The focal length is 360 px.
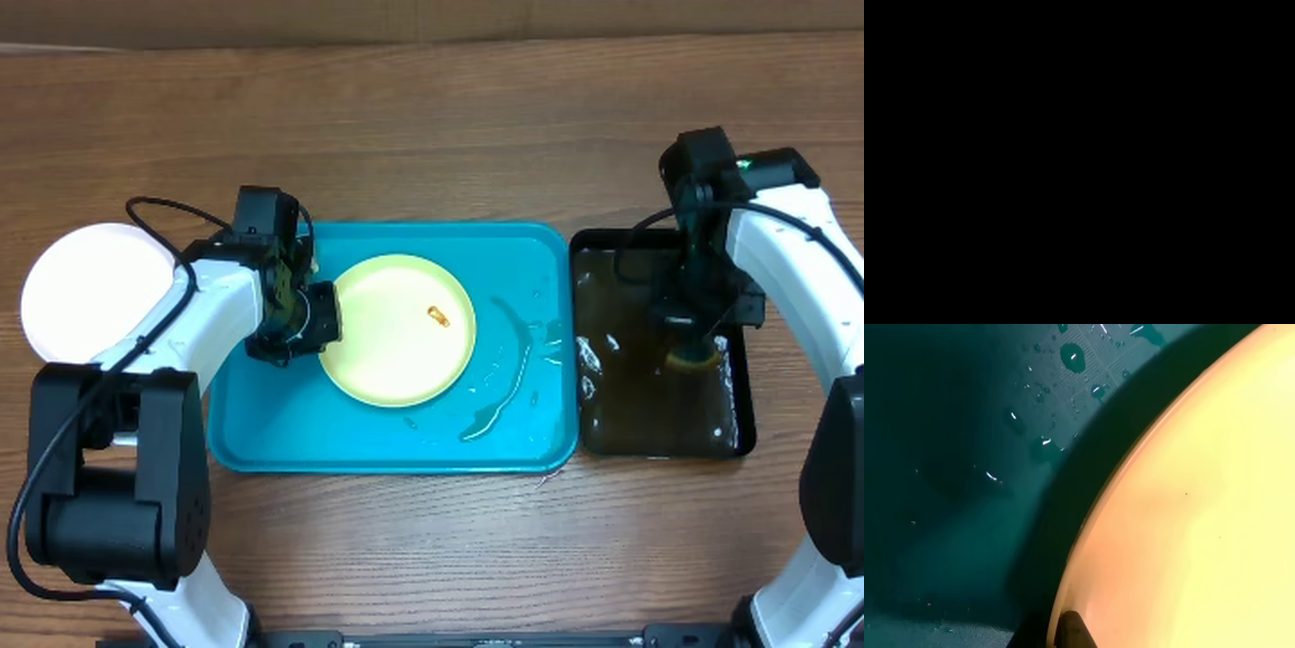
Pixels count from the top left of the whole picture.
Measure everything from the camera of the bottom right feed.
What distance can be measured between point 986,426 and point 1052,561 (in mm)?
38

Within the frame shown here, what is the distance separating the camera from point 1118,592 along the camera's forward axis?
10.2 cm

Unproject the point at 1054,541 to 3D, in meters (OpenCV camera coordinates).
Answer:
(-0.006, 0.014, 0.092)

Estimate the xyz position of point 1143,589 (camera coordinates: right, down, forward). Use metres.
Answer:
(0.018, 0.029, 0.104)

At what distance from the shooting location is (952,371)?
0.075 metres

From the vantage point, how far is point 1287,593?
118 mm

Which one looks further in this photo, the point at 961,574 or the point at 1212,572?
the point at 1212,572

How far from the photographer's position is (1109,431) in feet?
0.290

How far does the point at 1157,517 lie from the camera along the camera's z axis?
0.099 m

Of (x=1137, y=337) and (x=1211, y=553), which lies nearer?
(x=1137, y=337)

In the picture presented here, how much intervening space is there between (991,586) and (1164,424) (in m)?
0.060

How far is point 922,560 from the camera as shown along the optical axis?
3.34 inches

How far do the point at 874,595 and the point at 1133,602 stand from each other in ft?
0.226

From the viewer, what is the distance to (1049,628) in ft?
0.309

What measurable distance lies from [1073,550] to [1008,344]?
51mm

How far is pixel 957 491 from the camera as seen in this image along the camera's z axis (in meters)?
0.083
